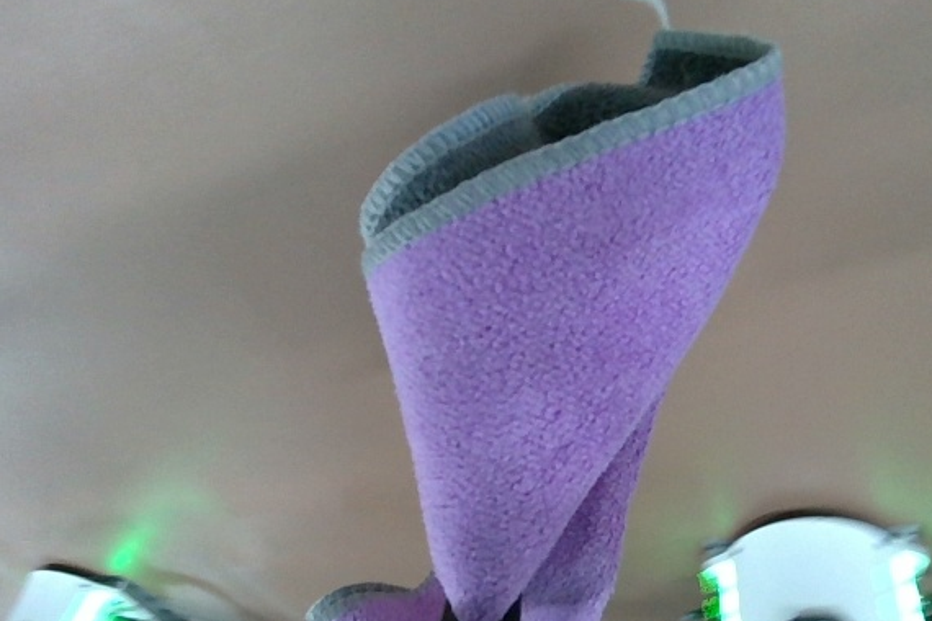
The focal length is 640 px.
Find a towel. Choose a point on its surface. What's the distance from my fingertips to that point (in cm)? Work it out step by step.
Where the fingertips would meet: at (485, 616), depth: about 16.4 cm
Towel: at (558, 237), depth: about 11.7 cm
Ahead = object depth - fingertip depth = 11.7 - 16.4 = -4.7 cm
Right of the fingertips: about 1.7 cm
Down from the fingertips: about -8.7 cm
Total distance = sqrt(ahead^2 + right^2 + down^2) = sqrt((-4.7)^2 + 1.7^2 + (-8.7)^2) = 10.0 cm
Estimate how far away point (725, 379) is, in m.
0.466
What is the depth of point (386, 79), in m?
0.350
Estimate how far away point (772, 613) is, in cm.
52.7
